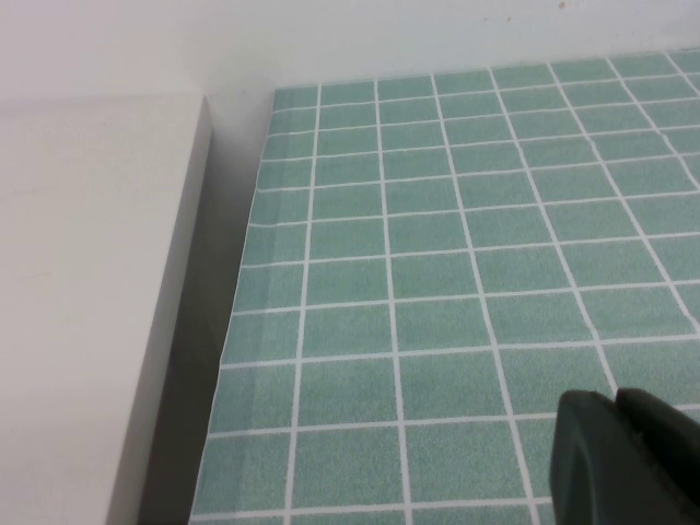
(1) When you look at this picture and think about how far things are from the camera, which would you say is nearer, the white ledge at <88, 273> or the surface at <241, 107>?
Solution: Pretty sure it's the white ledge at <88, 273>.
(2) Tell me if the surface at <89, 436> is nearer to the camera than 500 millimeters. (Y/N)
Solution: Y
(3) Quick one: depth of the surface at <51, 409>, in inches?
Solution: Roughly 11.5 inches.
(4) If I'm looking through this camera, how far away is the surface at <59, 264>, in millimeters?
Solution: 376 millimeters or so.
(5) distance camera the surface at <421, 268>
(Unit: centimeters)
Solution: 36.6 centimeters.
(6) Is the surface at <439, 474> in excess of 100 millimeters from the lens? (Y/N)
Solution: Y
